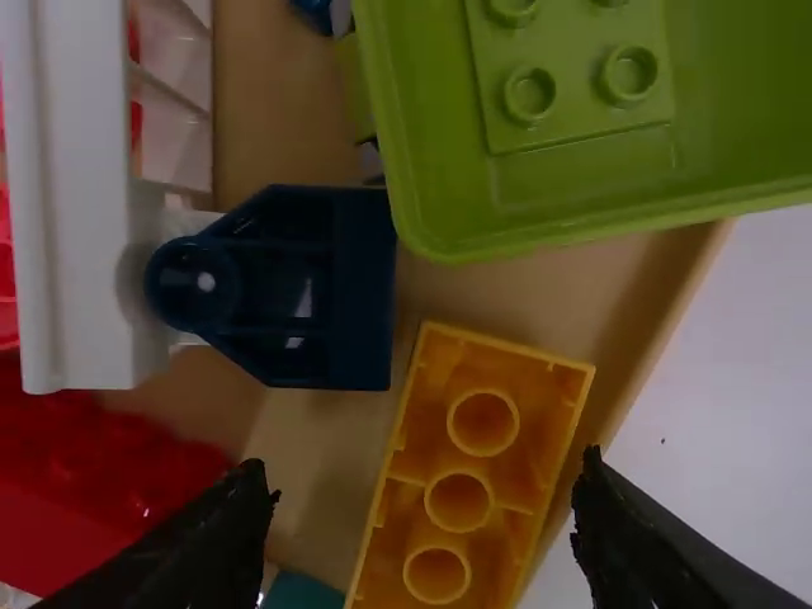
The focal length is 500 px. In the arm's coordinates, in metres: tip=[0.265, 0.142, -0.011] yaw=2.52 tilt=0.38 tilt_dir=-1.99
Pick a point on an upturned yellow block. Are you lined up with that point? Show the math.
Upturned yellow block: at (459, 499)
Where the gripper would land: (419, 488)
Gap right in the picture ≈ 0.008 m
Gap up in the picture ≈ -0.002 m
Picture right, in the arm's axes = (cos(yaw), sin(yaw)) = (cos(2.52), sin(2.52)) = (-0.813, 0.582)
Picture up, in the arm's axes = (-sin(yaw), cos(yaw)) = (-0.582, -0.813)
Move = gap right × picture right + gap up × picture up = 0.008 × (-0.813, 0.582) + (-0.002) × (-0.582, -0.813) = (-0.005, 0.006) m
New position = tip + move = (0.265, 0.142) + (-0.005, 0.006) = (0.260, 0.148) m
Length of the move = √((-0.005)² + 0.006²) = 0.008 m
Lined up (within 0.02 m)? 0.008 < 0.02, so yes
